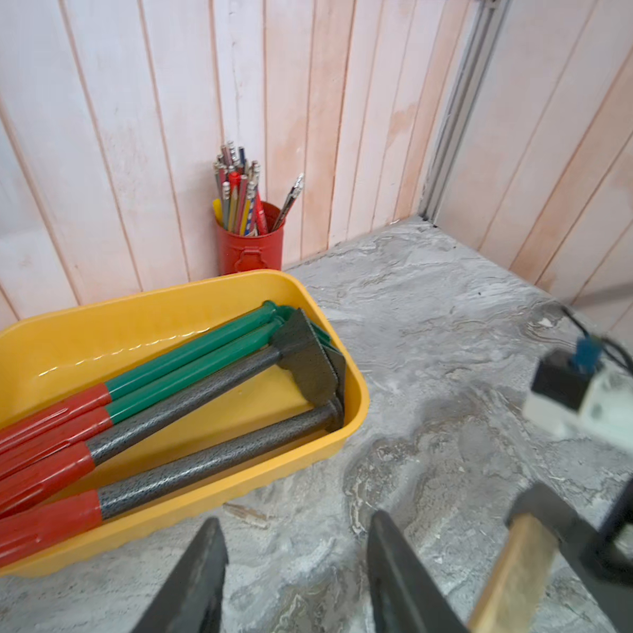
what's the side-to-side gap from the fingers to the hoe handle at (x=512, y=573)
14.5 centimetres right
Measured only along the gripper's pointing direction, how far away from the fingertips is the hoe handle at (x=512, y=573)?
~7.9 centimetres
